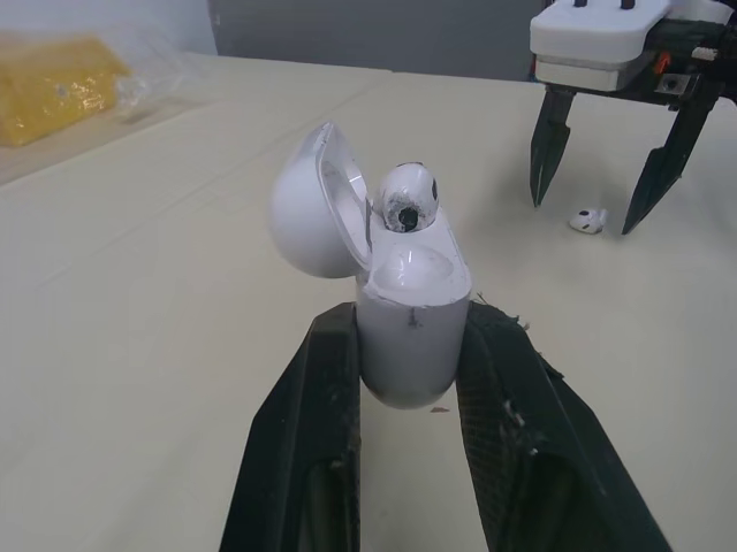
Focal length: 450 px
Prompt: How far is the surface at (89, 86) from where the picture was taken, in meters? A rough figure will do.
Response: Looks like 0.49 meters.

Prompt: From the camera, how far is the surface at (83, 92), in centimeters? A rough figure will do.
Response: 48 centimeters, roughly.

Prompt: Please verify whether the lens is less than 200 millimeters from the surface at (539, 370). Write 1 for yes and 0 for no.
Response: 1

